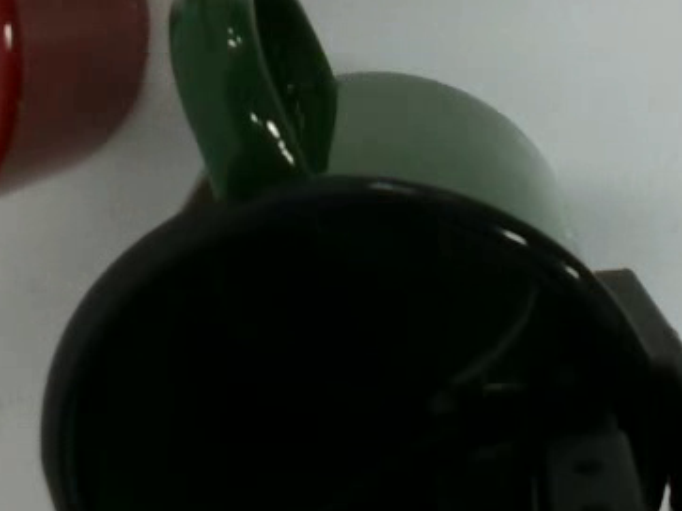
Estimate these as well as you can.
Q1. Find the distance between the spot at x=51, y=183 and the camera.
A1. I'd say 30.5 centimetres.

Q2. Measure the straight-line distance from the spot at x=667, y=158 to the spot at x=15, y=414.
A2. Roughly 18.8 centimetres in a straight line.

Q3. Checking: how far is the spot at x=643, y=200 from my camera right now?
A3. The depth is 28.4 centimetres.

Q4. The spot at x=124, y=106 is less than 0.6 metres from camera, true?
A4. yes

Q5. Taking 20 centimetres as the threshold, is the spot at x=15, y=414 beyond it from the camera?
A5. yes

